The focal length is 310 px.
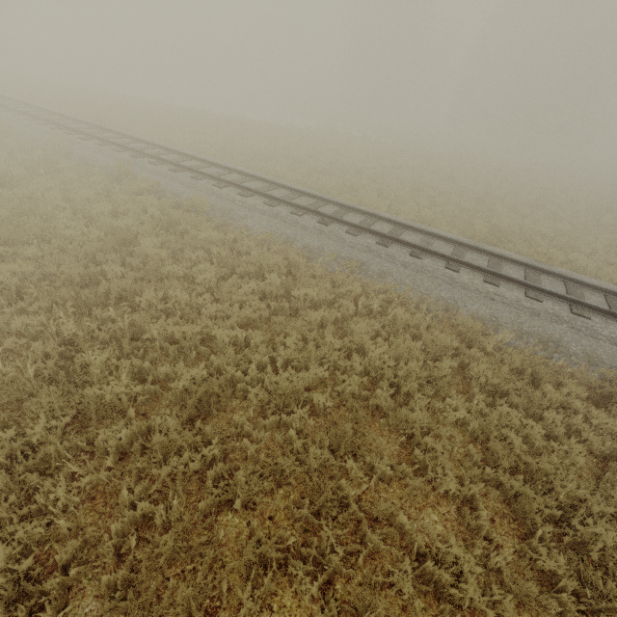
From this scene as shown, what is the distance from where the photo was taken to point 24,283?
651 cm

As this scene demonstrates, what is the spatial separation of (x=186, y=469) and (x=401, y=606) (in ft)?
9.56

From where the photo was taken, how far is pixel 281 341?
6.38 meters

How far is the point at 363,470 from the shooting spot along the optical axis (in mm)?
4617

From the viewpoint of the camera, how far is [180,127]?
75.6 feet

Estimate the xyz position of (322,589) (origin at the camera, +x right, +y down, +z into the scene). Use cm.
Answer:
(16, 317, 348)

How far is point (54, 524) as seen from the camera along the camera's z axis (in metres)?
3.60

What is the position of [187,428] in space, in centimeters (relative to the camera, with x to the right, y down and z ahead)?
(-172, 171, 439)

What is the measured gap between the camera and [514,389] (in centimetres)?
632

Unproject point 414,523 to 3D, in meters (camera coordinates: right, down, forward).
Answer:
(1.42, 2.88, 4.15)

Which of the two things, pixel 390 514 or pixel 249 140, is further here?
pixel 249 140

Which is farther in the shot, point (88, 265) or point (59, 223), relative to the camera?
point (59, 223)

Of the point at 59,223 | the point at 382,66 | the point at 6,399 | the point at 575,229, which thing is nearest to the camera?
the point at 6,399

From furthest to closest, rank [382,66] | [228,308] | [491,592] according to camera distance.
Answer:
[382,66], [228,308], [491,592]

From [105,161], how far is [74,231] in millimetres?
6789

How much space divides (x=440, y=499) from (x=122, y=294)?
7.08m

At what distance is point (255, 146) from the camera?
67.4 feet

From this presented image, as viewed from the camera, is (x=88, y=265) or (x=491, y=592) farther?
(x=88, y=265)

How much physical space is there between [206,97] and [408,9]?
3255cm

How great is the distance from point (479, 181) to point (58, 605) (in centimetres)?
2698

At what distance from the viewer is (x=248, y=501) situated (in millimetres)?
4074
